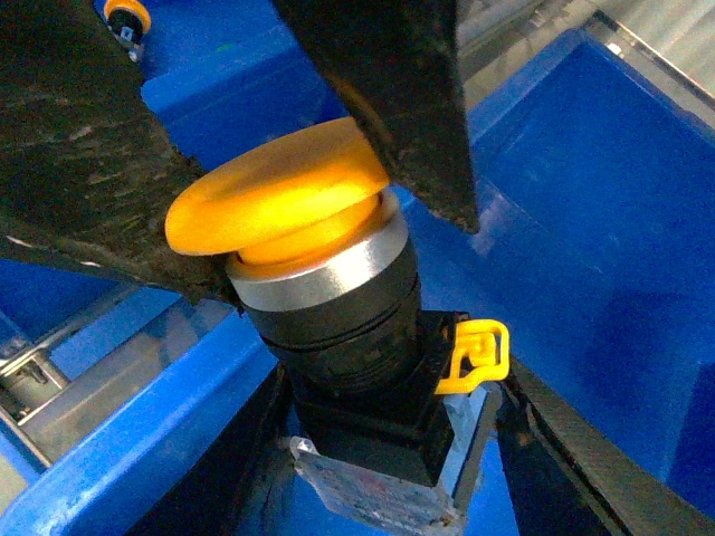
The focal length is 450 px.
grip width for the yellow cap at (294, 198): 0.032 m
